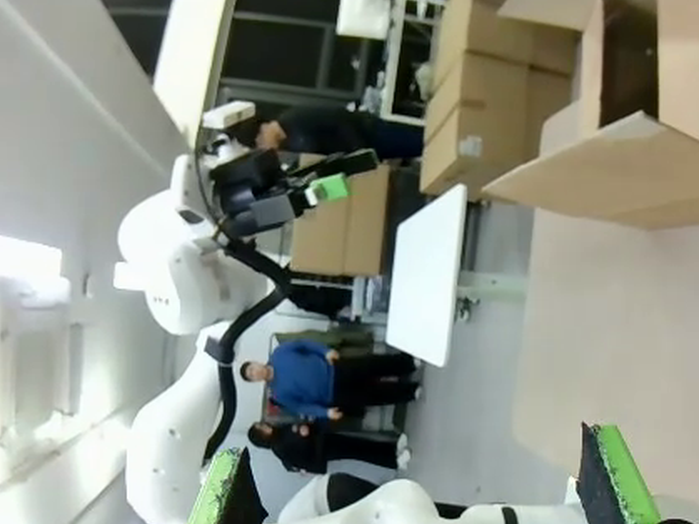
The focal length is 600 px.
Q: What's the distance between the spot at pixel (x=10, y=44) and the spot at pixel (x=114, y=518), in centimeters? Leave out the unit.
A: 318.6
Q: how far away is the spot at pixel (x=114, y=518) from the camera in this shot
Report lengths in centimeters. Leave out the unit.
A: 382.9
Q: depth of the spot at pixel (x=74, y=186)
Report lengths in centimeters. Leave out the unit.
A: 305.8
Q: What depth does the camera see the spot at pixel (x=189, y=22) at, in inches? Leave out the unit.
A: 196.7
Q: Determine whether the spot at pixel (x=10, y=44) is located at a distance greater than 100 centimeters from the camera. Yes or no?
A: Yes.
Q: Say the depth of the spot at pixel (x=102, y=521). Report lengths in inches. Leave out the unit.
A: 140.2
